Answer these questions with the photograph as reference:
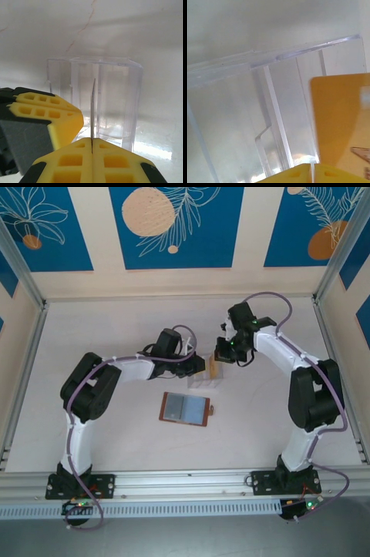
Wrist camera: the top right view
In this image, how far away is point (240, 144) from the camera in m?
0.13

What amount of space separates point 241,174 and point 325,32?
14.8cm

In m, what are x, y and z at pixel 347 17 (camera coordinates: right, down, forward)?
(0.081, -0.087, 0.232)

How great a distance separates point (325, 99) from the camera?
0.09 m

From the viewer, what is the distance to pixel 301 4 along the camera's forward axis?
6.72 inches

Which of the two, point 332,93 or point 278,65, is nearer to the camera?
point 332,93

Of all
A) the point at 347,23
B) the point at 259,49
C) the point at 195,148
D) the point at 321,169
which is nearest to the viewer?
the point at 321,169

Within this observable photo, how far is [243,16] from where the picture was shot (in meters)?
0.13

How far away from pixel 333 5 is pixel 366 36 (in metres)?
0.10

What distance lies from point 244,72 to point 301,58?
5.9 centimetres

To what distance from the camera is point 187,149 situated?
10.7 centimetres

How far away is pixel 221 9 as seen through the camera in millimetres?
121

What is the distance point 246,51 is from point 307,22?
7.4 centimetres

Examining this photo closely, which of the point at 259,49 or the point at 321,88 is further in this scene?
the point at 259,49

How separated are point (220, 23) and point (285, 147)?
0.10m

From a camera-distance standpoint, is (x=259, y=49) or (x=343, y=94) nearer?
(x=343, y=94)

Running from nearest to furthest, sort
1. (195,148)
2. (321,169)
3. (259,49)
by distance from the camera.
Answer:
1. (321,169)
2. (195,148)
3. (259,49)

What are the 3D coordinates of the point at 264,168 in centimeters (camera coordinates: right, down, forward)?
(-1.0, 5.3, 14.2)

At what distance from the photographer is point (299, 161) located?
6.67 inches

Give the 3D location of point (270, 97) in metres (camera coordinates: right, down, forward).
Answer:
(-0.005, 0.004, 0.147)

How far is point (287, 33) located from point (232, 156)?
9.7cm

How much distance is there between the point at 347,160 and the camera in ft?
0.32

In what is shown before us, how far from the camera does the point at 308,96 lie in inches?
7.04
